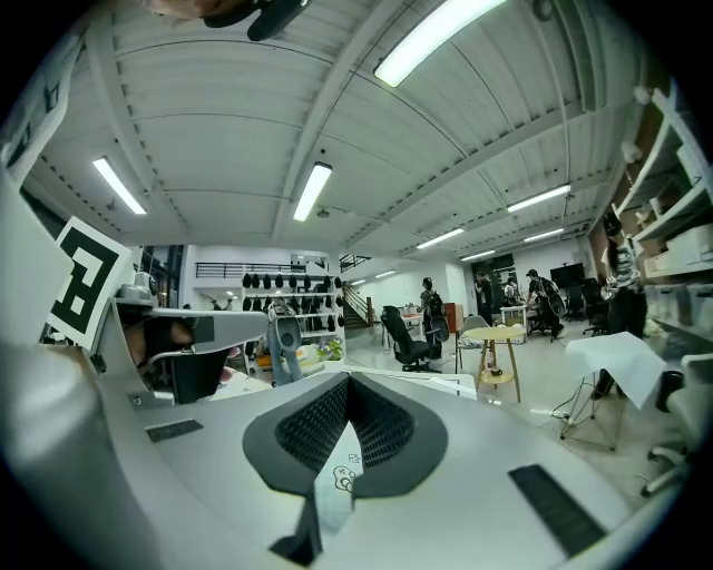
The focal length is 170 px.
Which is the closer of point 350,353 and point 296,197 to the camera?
point 296,197

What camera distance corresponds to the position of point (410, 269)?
4.756m

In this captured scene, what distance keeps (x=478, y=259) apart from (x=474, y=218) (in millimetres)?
1930

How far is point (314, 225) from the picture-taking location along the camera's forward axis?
3316mm

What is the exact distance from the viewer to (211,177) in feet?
5.197

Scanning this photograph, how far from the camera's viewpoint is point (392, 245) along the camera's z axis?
4626 mm

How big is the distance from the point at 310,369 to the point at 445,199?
11.643 feet

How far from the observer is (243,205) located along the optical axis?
231.0cm

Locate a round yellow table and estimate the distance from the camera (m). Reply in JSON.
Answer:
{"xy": [491, 332], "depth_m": 1.292}

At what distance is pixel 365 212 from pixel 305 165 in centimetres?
148.9

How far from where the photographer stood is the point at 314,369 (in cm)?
216.4

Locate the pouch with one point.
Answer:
(340, 478)

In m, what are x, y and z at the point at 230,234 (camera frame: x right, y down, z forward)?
(-2.594, -1.176, 3.012)

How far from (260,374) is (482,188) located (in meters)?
4.698

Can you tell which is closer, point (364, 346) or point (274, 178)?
point (274, 178)

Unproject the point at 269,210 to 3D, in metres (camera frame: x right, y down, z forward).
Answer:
(-1.453, -1.372, 2.597)

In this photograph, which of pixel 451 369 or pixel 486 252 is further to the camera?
pixel 486 252

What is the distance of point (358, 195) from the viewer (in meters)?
2.511

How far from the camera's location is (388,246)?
4.646 m
